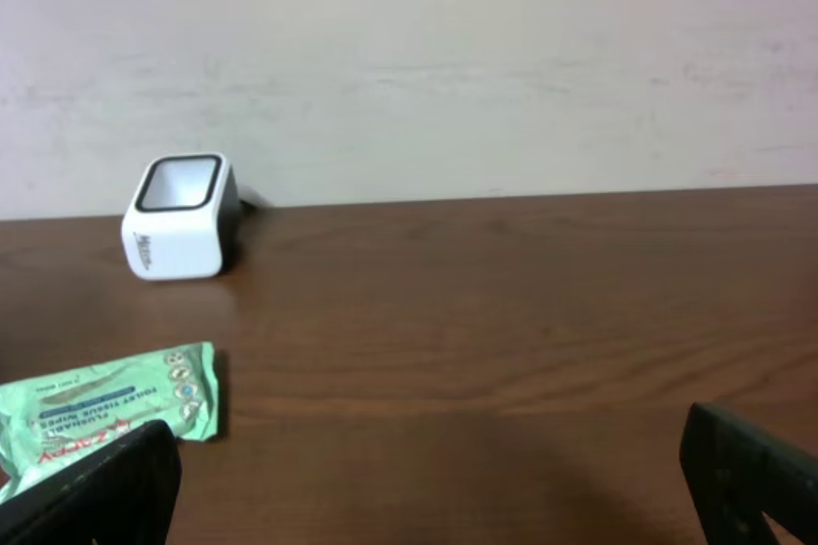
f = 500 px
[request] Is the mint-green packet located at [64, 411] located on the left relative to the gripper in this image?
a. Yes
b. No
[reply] a. Yes
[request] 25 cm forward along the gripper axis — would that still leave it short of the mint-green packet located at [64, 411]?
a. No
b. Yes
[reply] a. No
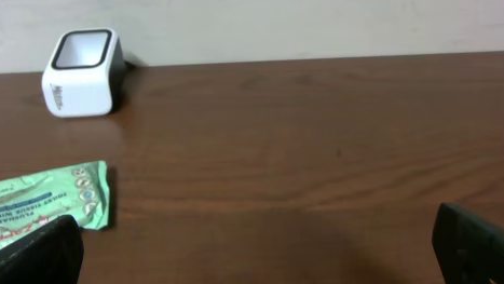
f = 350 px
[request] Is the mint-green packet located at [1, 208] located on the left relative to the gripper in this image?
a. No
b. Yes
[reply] b. Yes
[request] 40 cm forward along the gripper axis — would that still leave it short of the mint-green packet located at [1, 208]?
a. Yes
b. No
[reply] b. No
